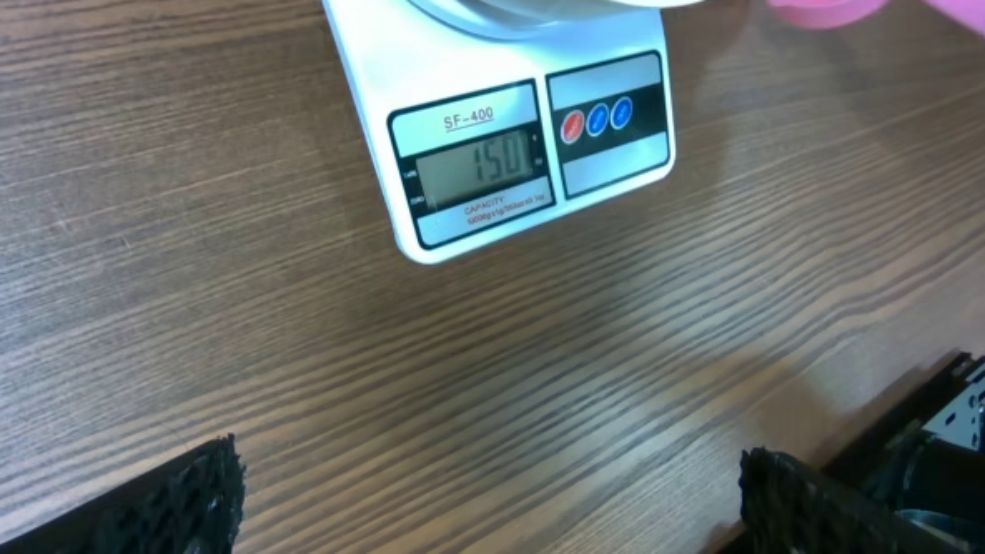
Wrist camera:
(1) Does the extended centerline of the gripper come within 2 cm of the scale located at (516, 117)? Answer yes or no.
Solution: No.
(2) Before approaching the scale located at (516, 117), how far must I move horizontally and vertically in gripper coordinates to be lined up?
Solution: Shift 0.005 m to the right and 0.035 m up.
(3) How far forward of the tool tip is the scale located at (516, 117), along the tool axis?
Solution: 0.160 m in the pointing direction.
